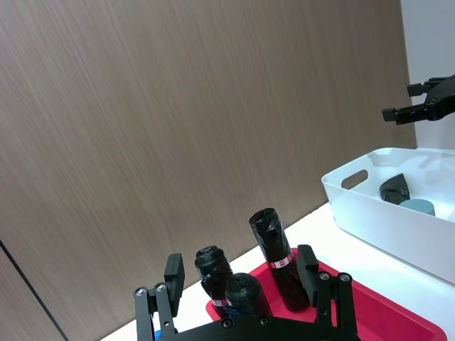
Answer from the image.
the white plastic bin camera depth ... 39.1 centimetres.
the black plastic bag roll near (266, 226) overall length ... 16.1 centimetres.
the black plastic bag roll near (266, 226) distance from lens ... 39.4 centimetres.
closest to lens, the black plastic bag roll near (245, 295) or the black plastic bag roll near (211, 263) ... The black plastic bag roll near (245, 295).
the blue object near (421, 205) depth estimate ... 44.5 centimetres.
